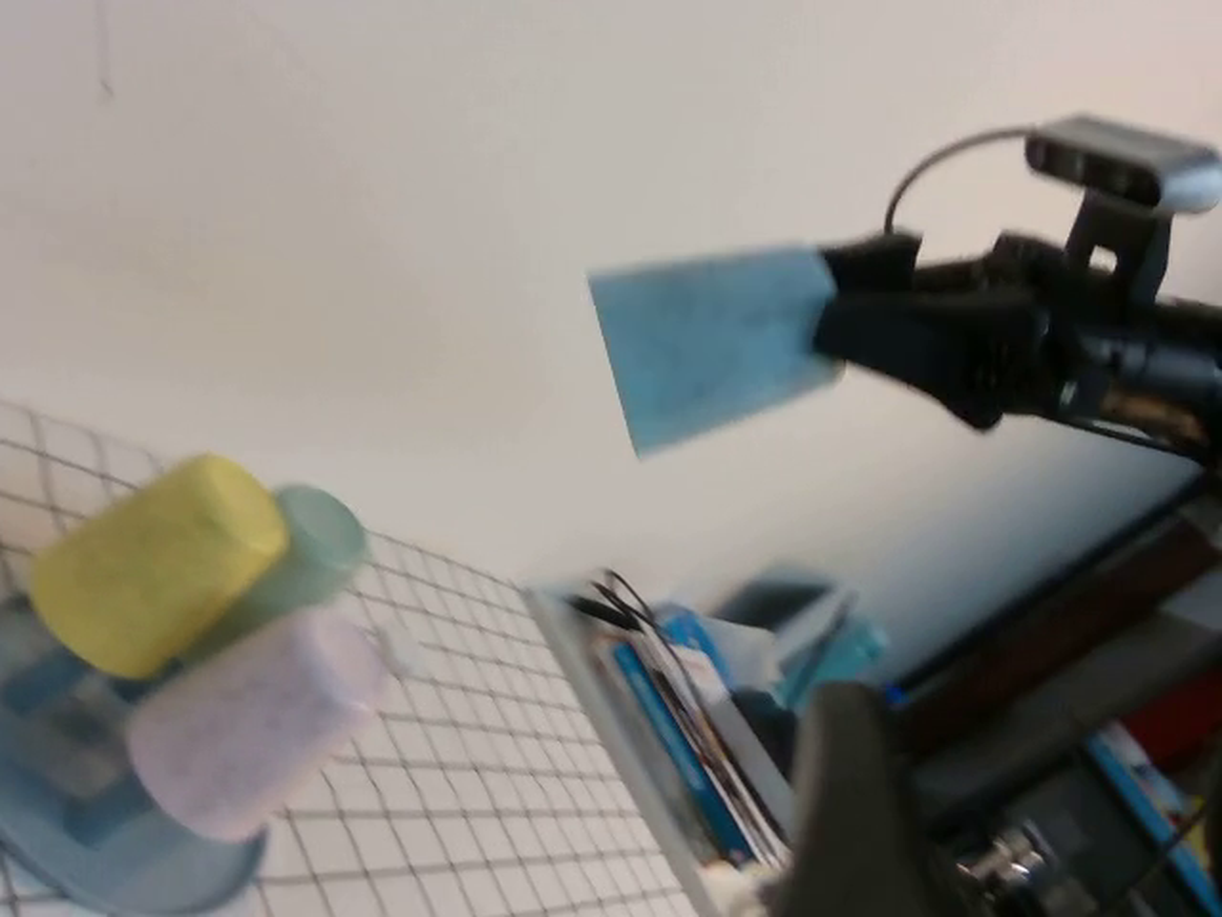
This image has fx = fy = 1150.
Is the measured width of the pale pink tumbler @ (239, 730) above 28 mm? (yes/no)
Yes

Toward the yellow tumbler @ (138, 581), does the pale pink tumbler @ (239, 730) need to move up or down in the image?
Up

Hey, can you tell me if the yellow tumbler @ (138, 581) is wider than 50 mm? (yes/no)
Yes

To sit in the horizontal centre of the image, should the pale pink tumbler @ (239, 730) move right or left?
Right

